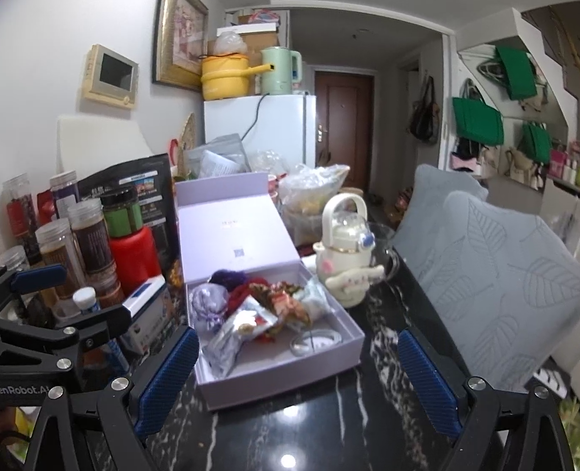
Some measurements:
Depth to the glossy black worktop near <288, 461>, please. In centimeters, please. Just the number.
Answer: 20.4
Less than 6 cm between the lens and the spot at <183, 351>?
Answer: Nope
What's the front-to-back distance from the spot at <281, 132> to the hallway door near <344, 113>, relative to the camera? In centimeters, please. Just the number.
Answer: 253.0
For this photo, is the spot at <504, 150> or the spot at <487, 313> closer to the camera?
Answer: spot at <487, 313>
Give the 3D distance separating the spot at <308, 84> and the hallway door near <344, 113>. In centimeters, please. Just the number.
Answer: 70.4
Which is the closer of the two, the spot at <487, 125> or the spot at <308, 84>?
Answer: spot at <487, 125>
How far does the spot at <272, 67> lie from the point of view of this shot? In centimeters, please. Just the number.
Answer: 89.9
